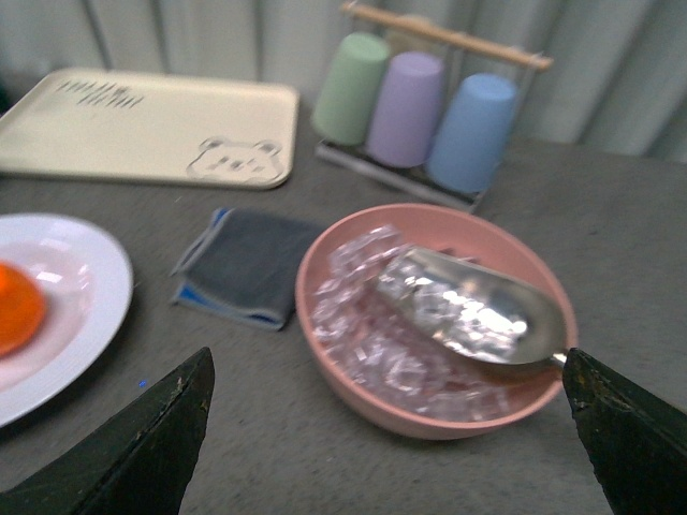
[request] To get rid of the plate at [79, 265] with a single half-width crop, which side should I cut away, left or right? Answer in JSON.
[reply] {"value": "left"}
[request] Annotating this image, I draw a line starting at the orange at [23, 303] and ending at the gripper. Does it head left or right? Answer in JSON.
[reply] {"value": "right"}
